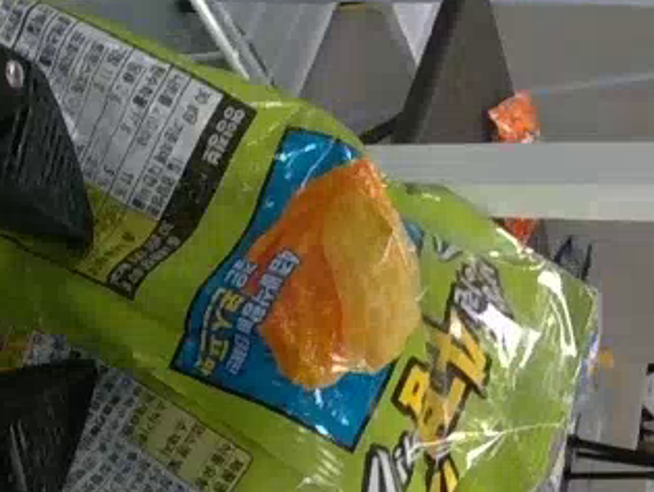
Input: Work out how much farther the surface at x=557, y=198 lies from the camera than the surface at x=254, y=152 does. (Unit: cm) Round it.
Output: About 4 centimetres.
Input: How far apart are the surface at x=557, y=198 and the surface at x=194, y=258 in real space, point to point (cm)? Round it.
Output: They're about 10 centimetres apart.
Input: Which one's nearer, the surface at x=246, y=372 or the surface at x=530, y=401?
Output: The surface at x=246, y=372 is closer to the camera.
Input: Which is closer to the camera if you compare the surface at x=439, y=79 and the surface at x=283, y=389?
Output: That's the surface at x=283, y=389.
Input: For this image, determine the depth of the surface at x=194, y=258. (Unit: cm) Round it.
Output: About 17 centimetres from the camera.
